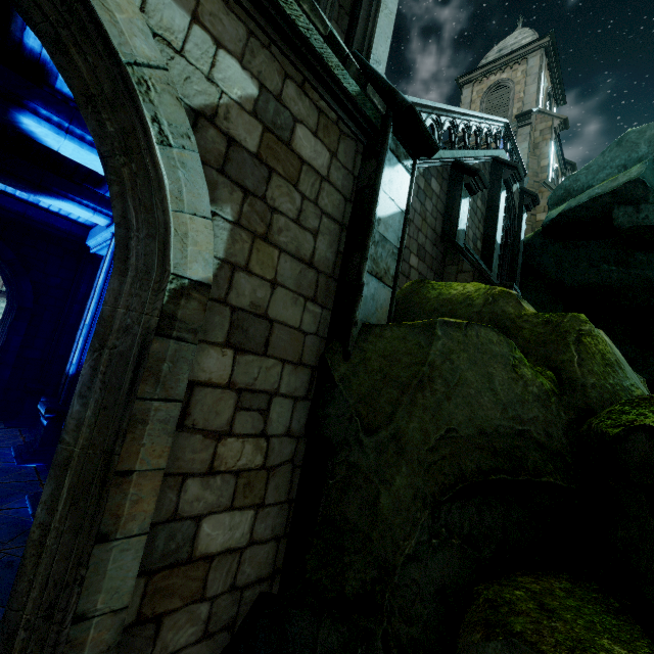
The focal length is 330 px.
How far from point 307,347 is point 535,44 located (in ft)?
91.4

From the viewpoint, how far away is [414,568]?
7.13 ft

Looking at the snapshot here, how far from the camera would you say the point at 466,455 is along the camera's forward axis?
252 centimetres

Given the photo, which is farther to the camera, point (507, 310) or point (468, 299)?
point (468, 299)

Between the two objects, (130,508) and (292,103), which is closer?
(130,508)

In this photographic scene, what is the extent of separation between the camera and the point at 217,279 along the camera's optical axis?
2.62 metres

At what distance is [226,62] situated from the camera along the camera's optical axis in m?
2.64

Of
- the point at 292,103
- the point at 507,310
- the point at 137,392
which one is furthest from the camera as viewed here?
the point at 507,310

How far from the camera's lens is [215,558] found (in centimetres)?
267

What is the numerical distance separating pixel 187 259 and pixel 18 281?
1098 centimetres

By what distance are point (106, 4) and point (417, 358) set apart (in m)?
3.28

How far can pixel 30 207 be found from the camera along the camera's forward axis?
372 inches

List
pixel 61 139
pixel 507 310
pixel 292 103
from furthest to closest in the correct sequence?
pixel 61 139, pixel 507 310, pixel 292 103

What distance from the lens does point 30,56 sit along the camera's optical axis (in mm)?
4309

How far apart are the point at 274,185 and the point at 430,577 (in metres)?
3.32

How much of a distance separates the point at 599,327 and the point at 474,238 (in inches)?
263

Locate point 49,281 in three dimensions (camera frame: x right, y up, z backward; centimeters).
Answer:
(-886, 145, -1044)

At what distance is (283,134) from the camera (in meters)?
3.09

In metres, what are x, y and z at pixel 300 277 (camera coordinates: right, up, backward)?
(-0.26, 0.50, -3.29)

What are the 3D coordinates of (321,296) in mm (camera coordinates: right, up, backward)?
(-60, 324, -3518)

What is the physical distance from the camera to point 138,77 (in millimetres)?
2105

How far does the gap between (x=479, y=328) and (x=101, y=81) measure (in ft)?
11.3

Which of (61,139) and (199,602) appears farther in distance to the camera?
(61,139)
